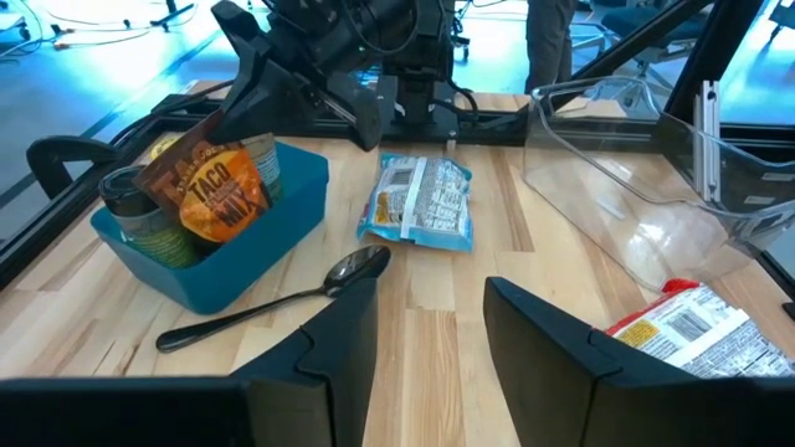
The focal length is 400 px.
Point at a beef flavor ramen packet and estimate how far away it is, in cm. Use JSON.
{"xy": [415, 212], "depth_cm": 40.2}
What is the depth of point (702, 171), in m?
0.50
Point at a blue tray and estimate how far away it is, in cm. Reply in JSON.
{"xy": [208, 284], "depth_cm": 31.7}
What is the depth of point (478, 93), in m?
0.70
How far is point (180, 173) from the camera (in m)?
0.29
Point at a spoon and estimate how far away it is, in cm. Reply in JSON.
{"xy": [363, 265], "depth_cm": 35.9}
